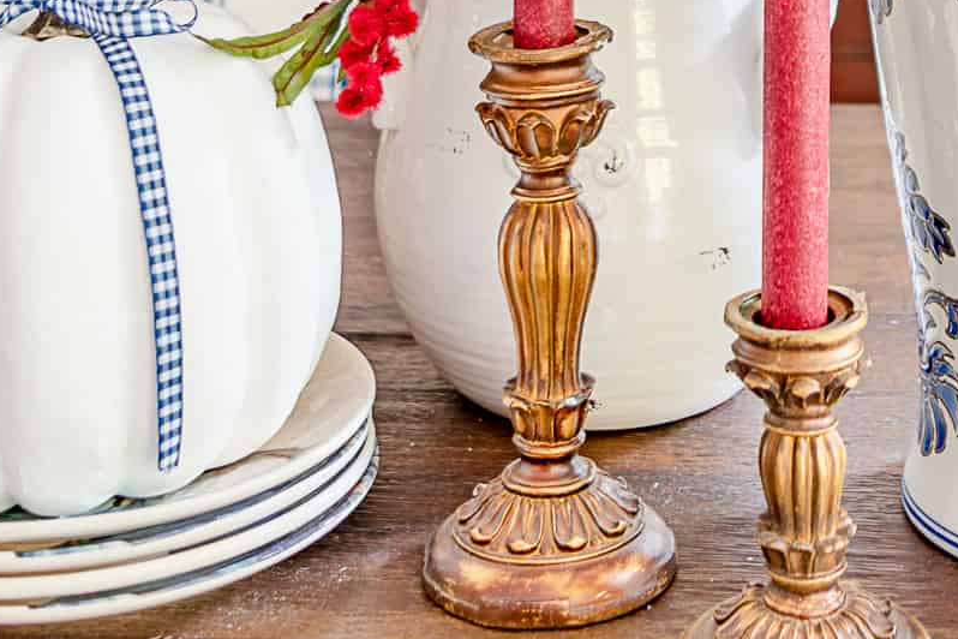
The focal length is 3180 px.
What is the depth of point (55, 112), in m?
1.305
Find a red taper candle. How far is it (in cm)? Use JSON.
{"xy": [798, 10], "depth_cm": 119.1}
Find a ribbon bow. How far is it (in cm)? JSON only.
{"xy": [143, 157], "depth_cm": 130.5}
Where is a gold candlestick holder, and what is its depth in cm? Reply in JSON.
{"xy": [549, 288], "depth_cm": 130.5}
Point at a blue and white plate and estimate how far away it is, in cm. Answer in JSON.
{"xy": [115, 517], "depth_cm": 133.5}
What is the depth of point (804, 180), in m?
1.197
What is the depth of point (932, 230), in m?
1.377
